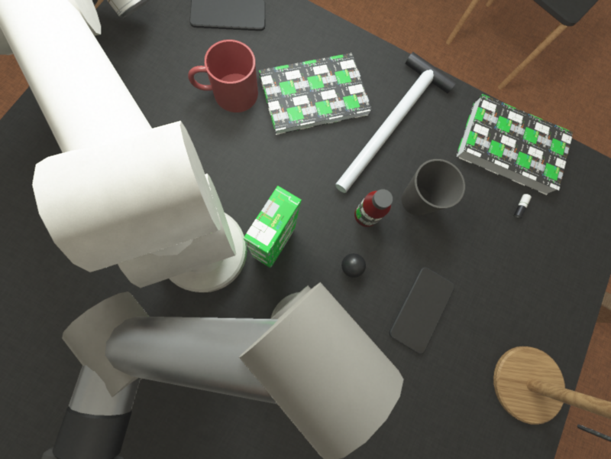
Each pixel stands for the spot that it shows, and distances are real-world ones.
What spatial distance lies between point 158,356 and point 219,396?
28.5 cm

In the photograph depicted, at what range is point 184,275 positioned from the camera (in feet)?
1.829

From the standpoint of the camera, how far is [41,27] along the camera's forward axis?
343mm

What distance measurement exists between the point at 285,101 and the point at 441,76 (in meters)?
0.325

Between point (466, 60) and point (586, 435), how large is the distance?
6.280ft

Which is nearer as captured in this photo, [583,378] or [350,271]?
[350,271]

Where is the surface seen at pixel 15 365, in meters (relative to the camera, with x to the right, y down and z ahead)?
(-0.465, 0.218, 0.541)

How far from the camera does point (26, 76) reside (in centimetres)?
34.9

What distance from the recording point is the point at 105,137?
29.6 cm

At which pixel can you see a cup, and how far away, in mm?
[433, 187], 638 mm

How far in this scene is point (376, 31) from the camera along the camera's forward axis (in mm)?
1857

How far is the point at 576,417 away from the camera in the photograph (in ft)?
4.940

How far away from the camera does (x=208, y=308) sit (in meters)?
0.583

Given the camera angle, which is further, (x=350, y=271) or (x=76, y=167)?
(x=350, y=271)

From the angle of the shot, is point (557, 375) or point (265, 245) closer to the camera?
point (265, 245)

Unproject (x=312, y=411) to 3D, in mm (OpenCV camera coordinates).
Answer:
(5, 118, 219)

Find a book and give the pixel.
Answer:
[314, 93]

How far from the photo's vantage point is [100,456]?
13.94 inches

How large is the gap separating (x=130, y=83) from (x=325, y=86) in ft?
1.261

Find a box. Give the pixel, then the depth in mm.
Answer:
[273,226], 433 mm

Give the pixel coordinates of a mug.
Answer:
[229,68]
